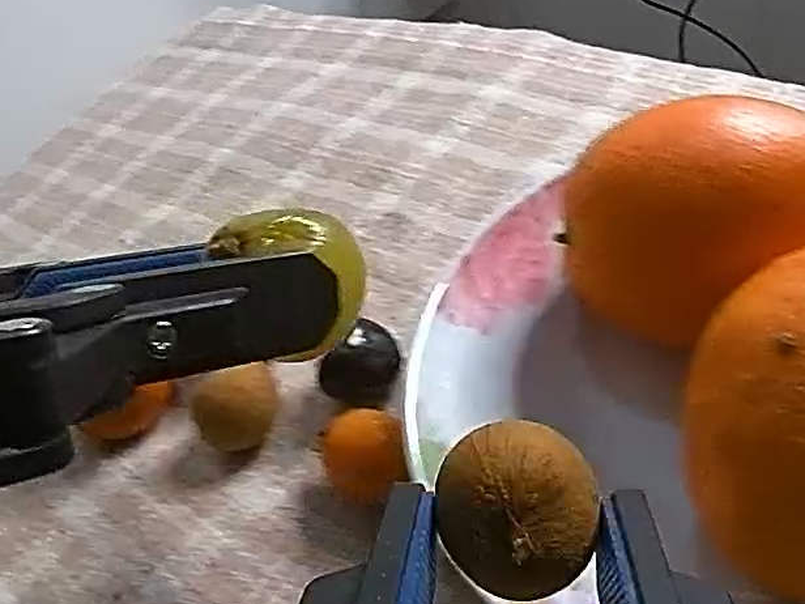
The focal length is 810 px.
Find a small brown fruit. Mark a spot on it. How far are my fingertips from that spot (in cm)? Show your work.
Where the fingertips would meet: at (513, 531), depth ≈ 12.9 cm
Small brown fruit: at (512, 483), depth ≈ 11.3 cm
Ahead = object depth − fingertip depth = 11.3 − 12.9 = -1.6 cm
Right of the fingertips ≈ 0.0 cm
Down from the fingertips ≈ -1.2 cm
Total distance = √(ahead² + right² + down²) = √((-1.6)² + 0.0² + (-1.2)²) = 2.0 cm
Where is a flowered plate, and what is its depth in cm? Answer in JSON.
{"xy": [505, 340], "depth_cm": 20.9}
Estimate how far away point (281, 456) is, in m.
0.222
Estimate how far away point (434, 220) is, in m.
0.285
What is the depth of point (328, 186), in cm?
31.2
